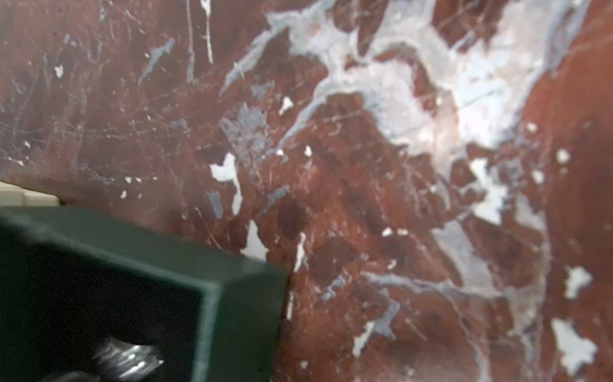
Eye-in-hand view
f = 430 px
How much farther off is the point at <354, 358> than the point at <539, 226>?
2 cm
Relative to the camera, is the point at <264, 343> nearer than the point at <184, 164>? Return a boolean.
True
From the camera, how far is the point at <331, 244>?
11 cm
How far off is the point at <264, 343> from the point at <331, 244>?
3 cm
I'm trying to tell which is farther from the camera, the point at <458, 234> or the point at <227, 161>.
The point at <227, 161>
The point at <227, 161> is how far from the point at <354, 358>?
7 cm
